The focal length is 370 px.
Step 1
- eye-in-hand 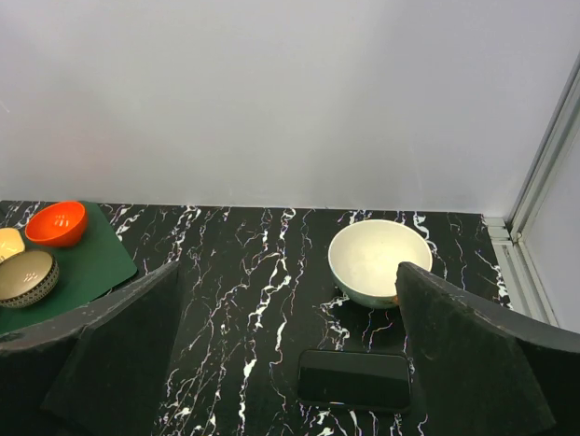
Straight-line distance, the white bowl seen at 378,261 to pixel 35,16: 66.6 cm.
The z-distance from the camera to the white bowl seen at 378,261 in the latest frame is 60.3 cm.
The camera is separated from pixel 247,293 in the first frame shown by 61.6 cm.
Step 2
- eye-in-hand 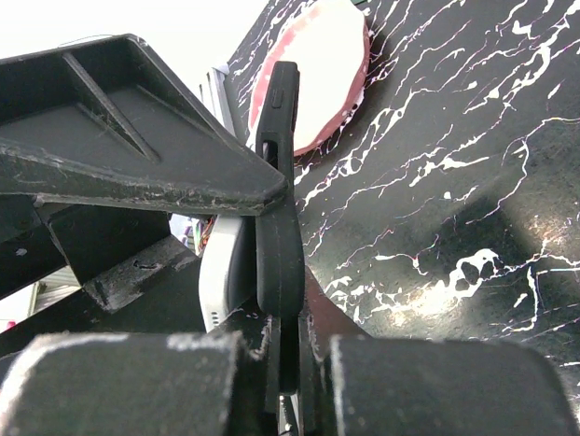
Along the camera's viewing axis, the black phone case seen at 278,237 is 9.2 cm out.
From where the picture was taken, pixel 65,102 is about 11.8 cm away.
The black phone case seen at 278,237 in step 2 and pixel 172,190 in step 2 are 3.1 cm apart.
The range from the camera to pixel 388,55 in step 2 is 36.3 cm.
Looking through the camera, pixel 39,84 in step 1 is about 65.4 cm away.
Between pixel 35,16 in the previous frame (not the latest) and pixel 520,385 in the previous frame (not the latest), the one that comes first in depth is pixel 520,385 in the previous frame (not the latest).
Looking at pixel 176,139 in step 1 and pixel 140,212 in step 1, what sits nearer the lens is pixel 176,139 in step 1.
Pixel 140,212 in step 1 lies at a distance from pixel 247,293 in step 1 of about 35.0 cm.
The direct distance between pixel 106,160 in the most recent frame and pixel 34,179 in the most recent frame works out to 1.8 cm.
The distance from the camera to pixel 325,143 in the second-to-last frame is 65.1 cm.
